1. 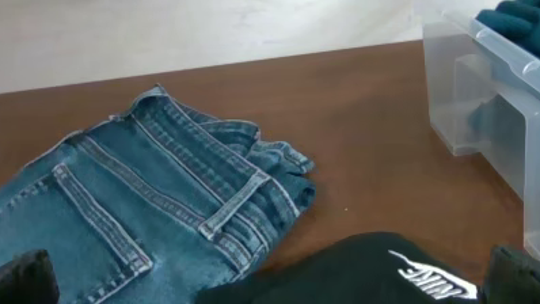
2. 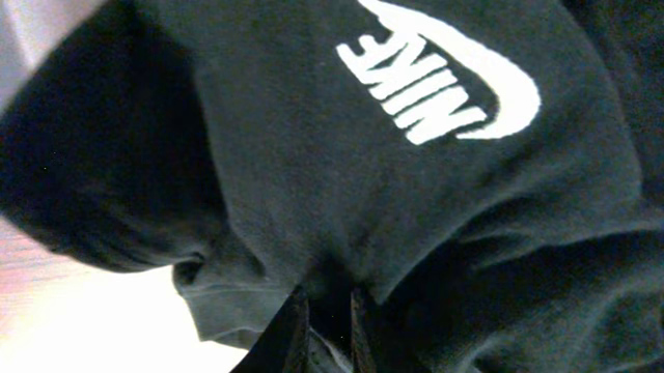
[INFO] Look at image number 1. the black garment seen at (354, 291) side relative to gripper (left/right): Right
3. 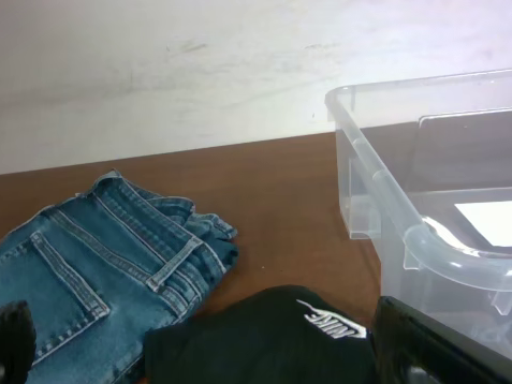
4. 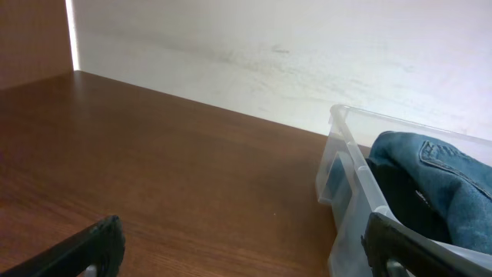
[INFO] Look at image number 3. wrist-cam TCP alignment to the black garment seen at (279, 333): Right by 4.9 cm, then down by 11.4 cm
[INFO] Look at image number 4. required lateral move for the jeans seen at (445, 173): Right
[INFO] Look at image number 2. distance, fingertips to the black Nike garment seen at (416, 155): 5.0 cm
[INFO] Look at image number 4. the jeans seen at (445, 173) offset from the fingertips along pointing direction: 12.7 cm
